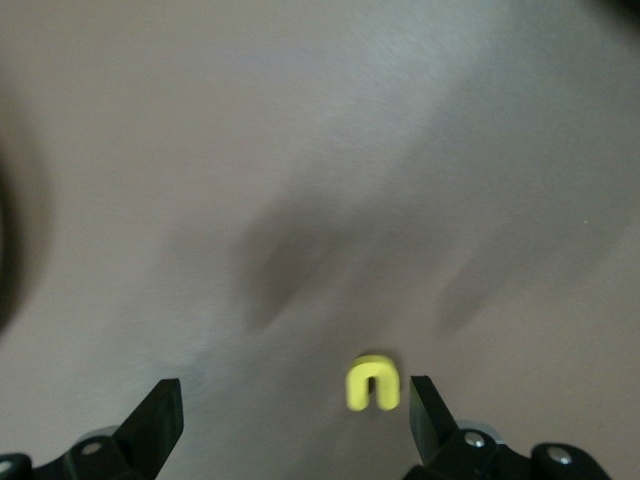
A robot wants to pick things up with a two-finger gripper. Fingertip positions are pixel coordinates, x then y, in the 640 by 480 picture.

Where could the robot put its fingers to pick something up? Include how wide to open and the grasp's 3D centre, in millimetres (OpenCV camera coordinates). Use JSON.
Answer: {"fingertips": [[325, 383], [418, 377]], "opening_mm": 45, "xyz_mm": [24, 68, 189]}

